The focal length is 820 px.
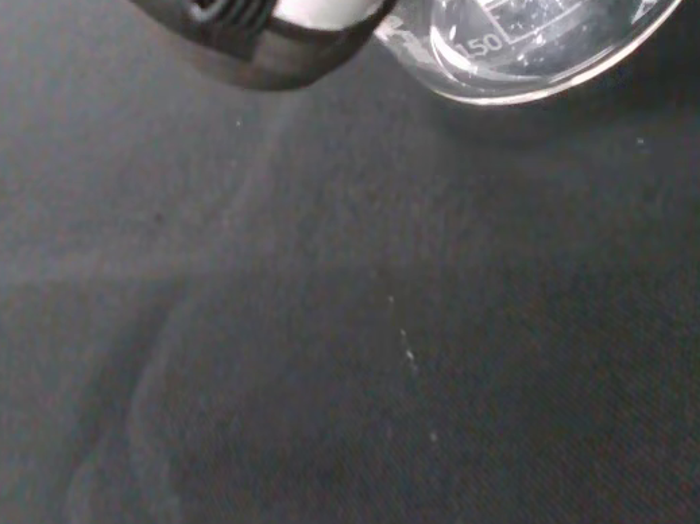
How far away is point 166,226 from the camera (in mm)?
209

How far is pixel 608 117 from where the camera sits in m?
0.14

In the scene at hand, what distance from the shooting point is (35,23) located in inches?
13.87

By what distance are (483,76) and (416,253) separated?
0.115ft

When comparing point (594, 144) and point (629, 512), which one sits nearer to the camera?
point (629, 512)

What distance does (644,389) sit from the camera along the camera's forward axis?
0.384 feet

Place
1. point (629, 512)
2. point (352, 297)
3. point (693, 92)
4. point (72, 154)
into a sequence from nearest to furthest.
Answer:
point (629, 512) < point (693, 92) < point (352, 297) < point (72, 154)

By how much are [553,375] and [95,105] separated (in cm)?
19.9

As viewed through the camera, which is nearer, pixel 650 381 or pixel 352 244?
pixel 650 381

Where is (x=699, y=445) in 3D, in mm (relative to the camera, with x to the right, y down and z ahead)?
(45, 24, 109)

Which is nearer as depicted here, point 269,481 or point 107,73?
point 269,481

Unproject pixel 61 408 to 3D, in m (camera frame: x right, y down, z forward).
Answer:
(-0.068, 0.034, 0.194)

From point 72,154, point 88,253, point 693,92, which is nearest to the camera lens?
point 693,92

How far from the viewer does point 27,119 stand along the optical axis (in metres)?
0.30

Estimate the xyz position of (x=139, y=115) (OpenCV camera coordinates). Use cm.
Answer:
(-6.4, -4.5, 25.1)

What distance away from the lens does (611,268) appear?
130 mm

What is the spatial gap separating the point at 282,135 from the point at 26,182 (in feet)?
0.38

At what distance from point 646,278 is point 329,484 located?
6.1 cm

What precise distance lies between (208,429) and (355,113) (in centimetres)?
7.8

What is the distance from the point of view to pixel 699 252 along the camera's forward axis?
123mm

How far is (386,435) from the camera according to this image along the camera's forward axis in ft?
0.45

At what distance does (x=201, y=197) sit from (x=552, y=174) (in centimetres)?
9.5

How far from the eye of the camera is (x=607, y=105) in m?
0.15
